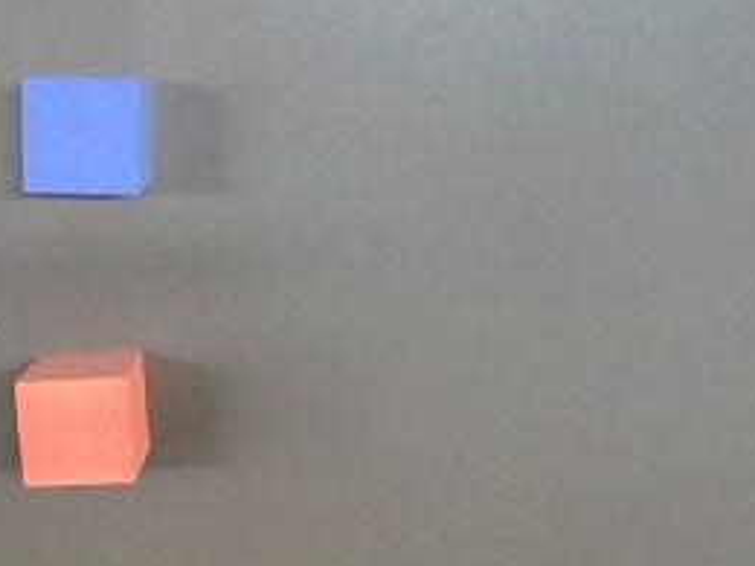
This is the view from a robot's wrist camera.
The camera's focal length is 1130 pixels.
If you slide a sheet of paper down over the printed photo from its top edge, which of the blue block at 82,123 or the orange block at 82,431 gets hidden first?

the blue block

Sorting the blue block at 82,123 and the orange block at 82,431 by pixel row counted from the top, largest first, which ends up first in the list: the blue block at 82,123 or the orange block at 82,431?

the orange block

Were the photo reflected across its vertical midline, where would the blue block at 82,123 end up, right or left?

right

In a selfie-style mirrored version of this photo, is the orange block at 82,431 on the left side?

no

